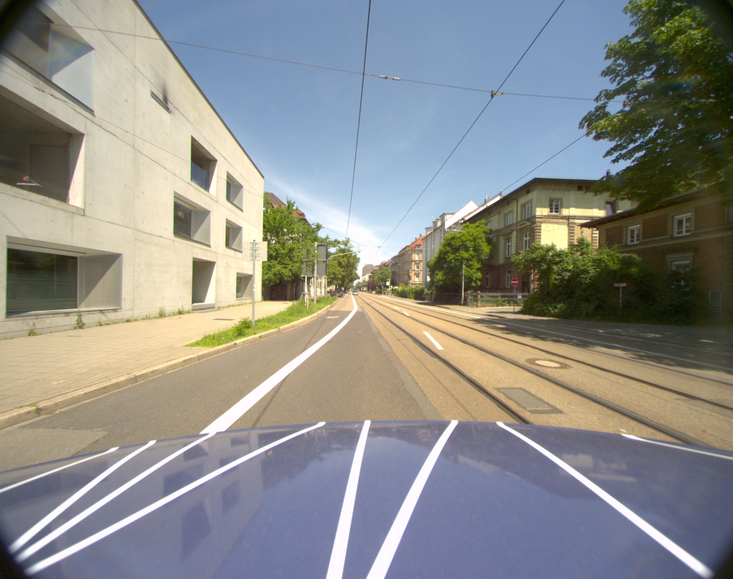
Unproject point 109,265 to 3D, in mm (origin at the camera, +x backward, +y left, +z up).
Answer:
(-9545, 9590, 982)

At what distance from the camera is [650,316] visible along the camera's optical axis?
1356 cm

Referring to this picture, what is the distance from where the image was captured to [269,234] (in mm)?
33180

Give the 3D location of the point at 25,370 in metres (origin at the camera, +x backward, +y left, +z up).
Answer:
(-4.99, 6.63, -1.51)

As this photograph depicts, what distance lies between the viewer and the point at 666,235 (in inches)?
635

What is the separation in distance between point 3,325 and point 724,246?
29215mm

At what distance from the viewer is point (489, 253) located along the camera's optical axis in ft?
101

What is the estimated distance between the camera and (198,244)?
48.0 feet

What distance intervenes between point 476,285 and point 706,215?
22.3m

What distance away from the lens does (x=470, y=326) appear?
11.6 meters

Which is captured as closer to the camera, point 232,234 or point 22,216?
point 22,216

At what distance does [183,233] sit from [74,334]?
9483 millimetres

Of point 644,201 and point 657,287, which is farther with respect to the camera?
point 657,287

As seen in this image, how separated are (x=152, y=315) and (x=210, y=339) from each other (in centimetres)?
571

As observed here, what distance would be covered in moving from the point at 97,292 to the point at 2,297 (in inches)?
111

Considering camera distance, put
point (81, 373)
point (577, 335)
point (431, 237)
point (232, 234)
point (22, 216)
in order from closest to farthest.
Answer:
point (81, 373) < point (22, 216) < point (577, 335) < point (232, 234) < point (431, 237)

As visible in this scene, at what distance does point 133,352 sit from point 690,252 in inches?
1038

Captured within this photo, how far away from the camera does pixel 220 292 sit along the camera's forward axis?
1726 centimetres

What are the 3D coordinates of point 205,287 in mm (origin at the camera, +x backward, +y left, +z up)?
(-16488, 10385, 332)

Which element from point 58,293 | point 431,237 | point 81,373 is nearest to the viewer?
point 81,373

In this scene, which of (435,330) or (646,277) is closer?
(435,330)

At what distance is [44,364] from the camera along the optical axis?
5.32 m

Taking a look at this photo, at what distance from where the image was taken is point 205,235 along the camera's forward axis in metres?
15.6
